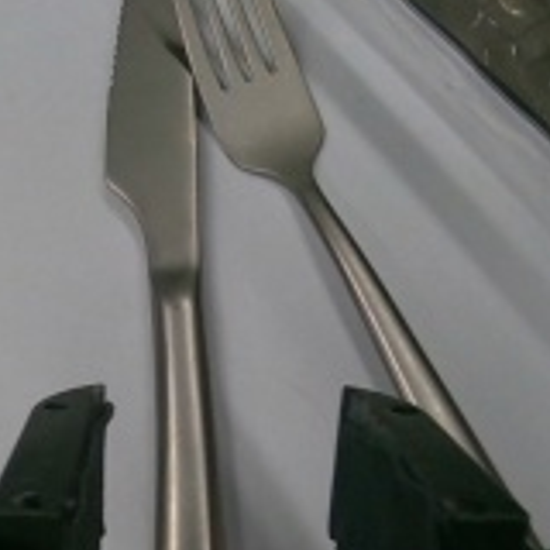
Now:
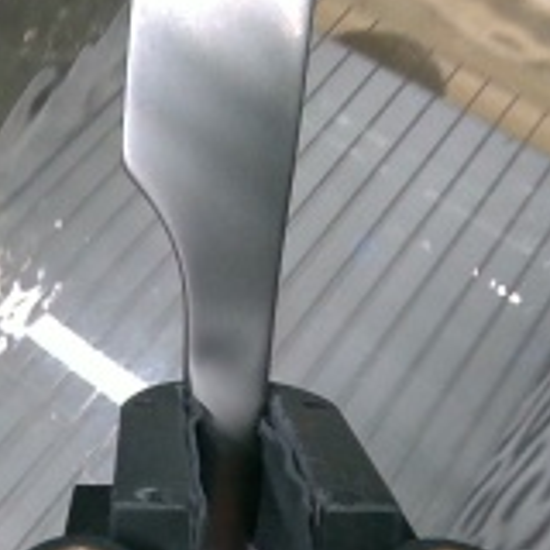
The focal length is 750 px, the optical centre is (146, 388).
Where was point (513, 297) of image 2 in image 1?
out of view
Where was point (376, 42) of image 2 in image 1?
out of view
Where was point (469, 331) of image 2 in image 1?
out of view
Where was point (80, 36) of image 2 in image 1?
out of view
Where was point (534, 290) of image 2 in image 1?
out of view
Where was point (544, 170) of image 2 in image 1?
out of view
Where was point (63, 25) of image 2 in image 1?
out of view
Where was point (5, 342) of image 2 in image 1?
out of view
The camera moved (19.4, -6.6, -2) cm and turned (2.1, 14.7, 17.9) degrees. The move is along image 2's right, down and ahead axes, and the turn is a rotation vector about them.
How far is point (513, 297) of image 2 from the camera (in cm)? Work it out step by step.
Match in image 1: out of view, so can't triangulate
Estimated depth ≈ 20.4 cm
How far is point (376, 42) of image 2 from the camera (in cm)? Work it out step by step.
Match in image 1: out of view, so can't triangulate
Estimated depth ≈ 23.9 cm
